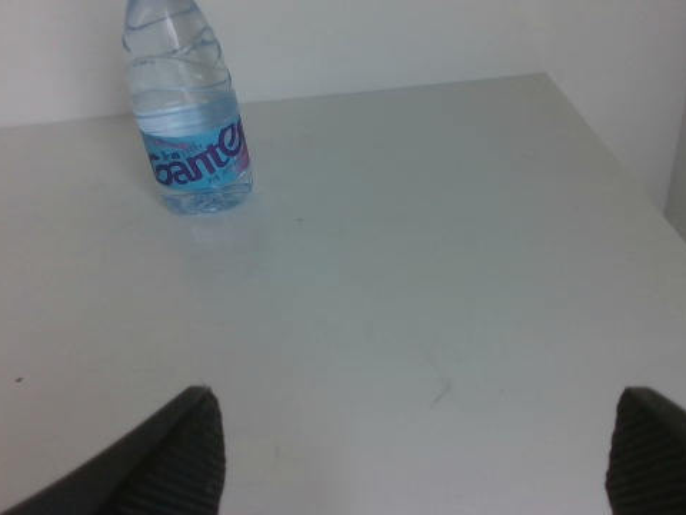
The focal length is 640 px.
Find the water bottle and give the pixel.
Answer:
(195, 116)

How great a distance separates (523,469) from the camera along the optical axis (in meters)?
0.264

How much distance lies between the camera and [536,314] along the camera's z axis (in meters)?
0.345

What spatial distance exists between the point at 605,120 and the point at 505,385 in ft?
1.589

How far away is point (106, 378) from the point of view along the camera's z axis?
0.336m

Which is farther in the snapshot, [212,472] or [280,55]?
[280,55]

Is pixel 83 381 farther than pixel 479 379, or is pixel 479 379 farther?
pixel 83 381

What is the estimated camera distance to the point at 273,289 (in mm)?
387

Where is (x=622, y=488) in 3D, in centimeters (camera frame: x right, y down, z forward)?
(4.8, 4.0, 10.9)

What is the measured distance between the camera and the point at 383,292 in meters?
0.374

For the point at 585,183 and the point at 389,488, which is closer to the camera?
the point at 389,488

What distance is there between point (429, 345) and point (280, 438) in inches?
3.59

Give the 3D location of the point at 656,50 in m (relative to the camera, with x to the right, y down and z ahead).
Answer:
(0.320, -0.211, 0.649)

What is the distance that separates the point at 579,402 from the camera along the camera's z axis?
0.291m

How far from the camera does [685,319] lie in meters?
0.331

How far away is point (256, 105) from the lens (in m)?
0.645

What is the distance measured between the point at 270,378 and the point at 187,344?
0.057 m

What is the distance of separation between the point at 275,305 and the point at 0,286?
17.9 centimetres
